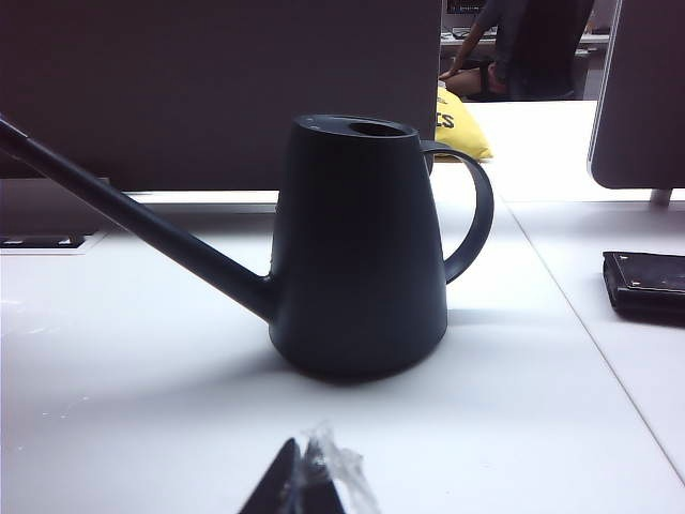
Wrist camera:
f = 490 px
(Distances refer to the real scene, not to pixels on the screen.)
Pixel 6,231 and pixel 132,283 sit about 257 millimetres from each other.
Measured from the camera, pixel 6,231 is 618 millimetres away.
Judging by eye, pixel 48,431 is 318 millimetres from the camera.
The estimated depth of pixel 411,30 from the camera is 555 millimetres.
